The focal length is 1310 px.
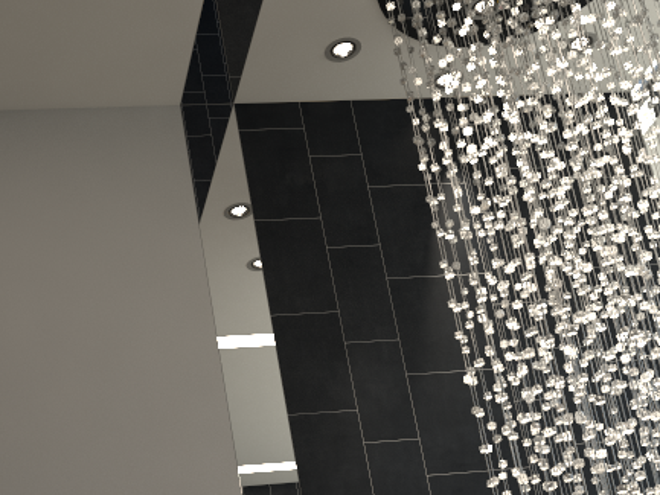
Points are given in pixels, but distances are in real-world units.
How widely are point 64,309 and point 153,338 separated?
1.53ft

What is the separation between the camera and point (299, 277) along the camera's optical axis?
23.1 ft

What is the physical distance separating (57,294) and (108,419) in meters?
0.72

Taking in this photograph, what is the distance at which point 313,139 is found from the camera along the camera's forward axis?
24.6 feet

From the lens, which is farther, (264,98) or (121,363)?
(264,98)

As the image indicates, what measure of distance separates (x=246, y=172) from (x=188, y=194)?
0.35 metres

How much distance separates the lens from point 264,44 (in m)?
7.12

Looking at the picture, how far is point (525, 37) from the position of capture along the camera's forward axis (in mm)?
7533

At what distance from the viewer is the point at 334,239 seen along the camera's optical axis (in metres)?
7.20

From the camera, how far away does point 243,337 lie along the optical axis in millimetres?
6776

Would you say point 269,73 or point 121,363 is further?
point 269,73

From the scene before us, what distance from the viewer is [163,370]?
6.57 meters

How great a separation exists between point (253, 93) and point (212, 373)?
166 centimetres

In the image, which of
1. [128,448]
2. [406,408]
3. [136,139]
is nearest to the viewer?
[128,448]

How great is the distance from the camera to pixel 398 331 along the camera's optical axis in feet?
23.0

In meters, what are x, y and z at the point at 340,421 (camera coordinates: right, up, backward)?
(0.06, -0.86, -6.66)

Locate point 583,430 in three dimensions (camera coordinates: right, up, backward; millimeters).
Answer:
(1179, -855, -6282)

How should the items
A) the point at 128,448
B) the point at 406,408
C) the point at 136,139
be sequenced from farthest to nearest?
the point at 136,139, the point at 406,408, the point at 128,448

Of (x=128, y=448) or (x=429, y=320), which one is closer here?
(x=128, y=448)

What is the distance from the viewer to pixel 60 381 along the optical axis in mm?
6405

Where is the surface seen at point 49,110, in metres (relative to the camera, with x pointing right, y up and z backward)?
(-1.49, 0.72, -7.19)

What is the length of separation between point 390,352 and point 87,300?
1.58 m

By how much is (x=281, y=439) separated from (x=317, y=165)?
163 cm
